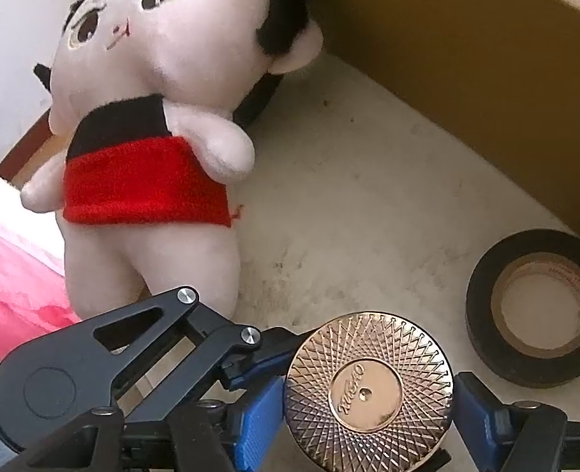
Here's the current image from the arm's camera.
Question: how far away is pixel column 317, row 303 from the camera in this shot
Answer: 22.2 cm from the camera.

Question: how far away is pixel column 130, row 447 from the camera in this shot
Answer: 8.8 cm from the camera.

Question: how far away is pixel column 445, row 207 from the camera in this shot
Answer: 22.2 cm from the camera.

Question: how far away is pixel column 81, row 32 from the camera in this shot
Answer: 22.6 cm from the camera.

Question: how far away is pixel column 506, row 323 from the camera in this shot
Answer: 18.3 cm from the camera.

Question: how far away is pixel column 482, row 268 from the camera in this shot
Answer: 19.4 cm from the camera.

Question: So how far away from us is pixel column 467, row 421 in this picture?
Answer: It's about 10.7 cm away.

Question: Straight-line distance, pixel column 445, row 207 to pixel column 467, row 421?
Answer: About 13.4 cm.

